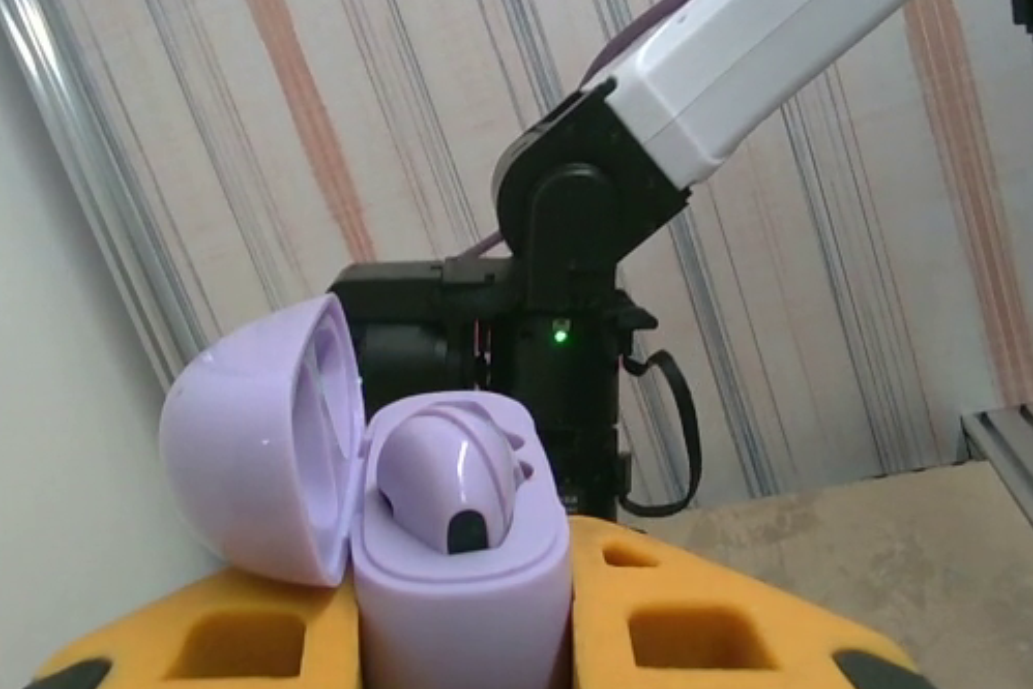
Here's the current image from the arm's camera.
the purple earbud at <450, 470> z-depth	7 centimeters
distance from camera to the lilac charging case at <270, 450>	7 centimeters
